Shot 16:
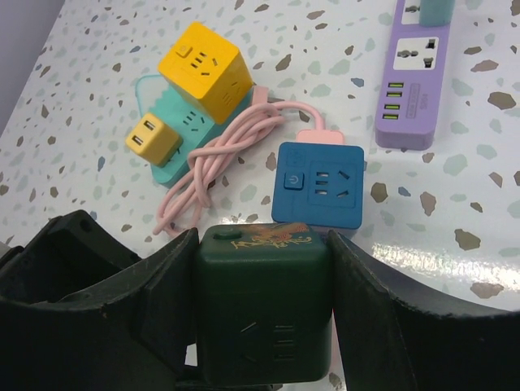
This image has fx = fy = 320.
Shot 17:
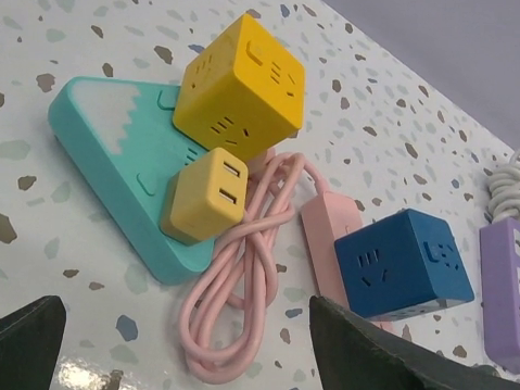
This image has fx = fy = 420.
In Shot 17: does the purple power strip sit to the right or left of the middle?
right
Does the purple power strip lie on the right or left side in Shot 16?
right
